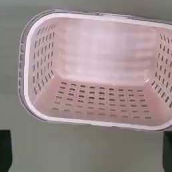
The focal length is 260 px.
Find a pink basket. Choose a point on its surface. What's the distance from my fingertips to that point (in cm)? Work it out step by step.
Where the fingertips would meet: at (88, 134), depth ≈ 15.6 cm
Pink basket: at (108, 69), depth ≈ 61.3 cm
Forward = object depth − fingertip depth = 61.3 − 15.6 = 45.7 cm
Right of the fingertips ≈ 2.2 cm
Down from the fingertips ≈ -0.8 cm
Straight-line distance = √(forward² + right² + down²) = √(45.7² + 2.2² + (-0.8)²) = 45.8 cm
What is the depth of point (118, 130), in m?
0.654
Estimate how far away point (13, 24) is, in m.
0.593
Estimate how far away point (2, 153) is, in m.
0.131
